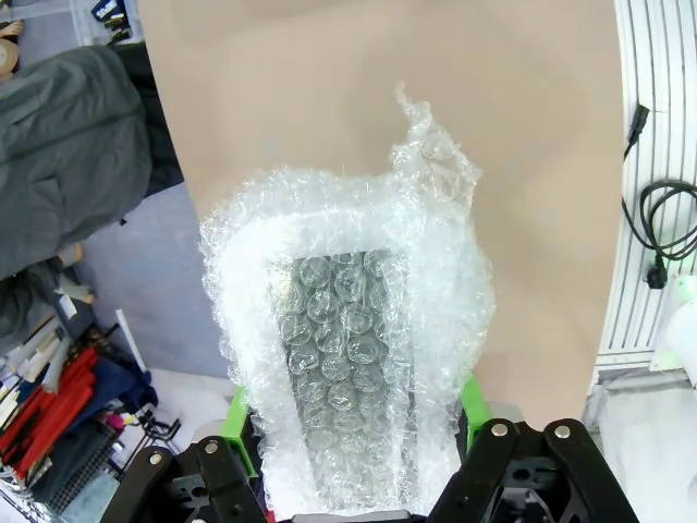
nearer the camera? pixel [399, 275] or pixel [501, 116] It's pixel [399, 275].
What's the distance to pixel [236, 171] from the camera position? Roughly 0.523 m.
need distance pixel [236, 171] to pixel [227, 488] I get 0.493 m.
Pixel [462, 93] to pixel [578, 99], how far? 0.135 m
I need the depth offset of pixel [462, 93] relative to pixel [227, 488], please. by 0.313 m
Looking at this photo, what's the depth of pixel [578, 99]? Depth: 0.363 m.
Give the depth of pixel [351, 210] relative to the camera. 0.100 m.
